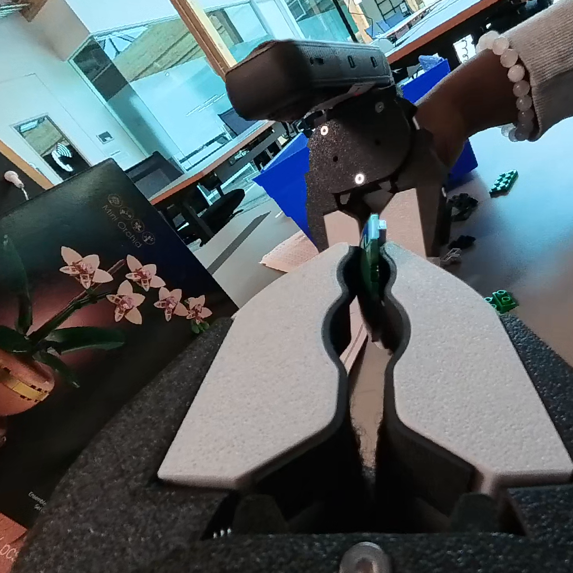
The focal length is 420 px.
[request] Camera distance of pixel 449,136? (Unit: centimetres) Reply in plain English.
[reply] Pixel 449,136 sits 26.8 centimetres from the camera.
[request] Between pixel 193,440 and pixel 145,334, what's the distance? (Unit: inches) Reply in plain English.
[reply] A string stretched from pixel 193,440 to pixel 145,334 would measure 12.8 inches.
